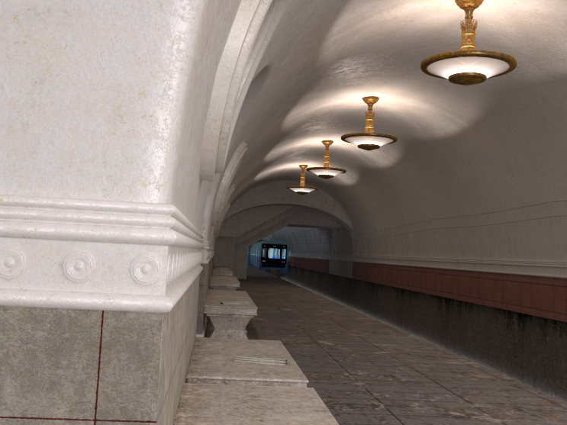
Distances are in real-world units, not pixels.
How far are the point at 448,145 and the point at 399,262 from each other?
7626 mm

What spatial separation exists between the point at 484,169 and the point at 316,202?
14.0 meters

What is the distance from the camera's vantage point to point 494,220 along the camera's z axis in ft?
43.4

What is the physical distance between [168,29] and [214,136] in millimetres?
1285

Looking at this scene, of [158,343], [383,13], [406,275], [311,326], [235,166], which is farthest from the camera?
[406,275]

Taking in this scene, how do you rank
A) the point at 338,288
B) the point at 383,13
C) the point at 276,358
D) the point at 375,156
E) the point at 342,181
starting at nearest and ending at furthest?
the point at 276,358 < the point at 383,13 < the point at 375,156 < the point at 342,181 < the point at 338,288

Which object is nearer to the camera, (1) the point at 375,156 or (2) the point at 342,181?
(1) the point at 375,156

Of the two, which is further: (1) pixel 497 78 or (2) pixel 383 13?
(1) pixel 497 78

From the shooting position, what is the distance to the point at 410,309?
19444 mm

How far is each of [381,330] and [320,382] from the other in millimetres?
4832

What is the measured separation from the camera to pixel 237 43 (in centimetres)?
277

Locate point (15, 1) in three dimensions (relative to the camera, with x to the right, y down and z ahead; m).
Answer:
(-0.65, -0.51, 1.62)

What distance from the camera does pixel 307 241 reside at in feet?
133

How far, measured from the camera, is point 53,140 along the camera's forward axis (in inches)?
64.3

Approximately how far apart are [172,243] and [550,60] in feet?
25.9

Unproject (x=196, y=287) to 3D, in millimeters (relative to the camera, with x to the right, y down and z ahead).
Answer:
(-555, 476, 4322)

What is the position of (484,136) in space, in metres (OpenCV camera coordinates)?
(3.48, -1.31, 11.76)

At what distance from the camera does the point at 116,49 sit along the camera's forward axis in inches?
64.9

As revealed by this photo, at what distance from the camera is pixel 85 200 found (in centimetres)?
162

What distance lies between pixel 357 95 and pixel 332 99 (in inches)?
17.9

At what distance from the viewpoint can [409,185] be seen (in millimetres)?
17300

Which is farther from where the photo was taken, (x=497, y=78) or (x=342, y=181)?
(x=342, y=181)

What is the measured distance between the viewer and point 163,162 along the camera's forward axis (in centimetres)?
167
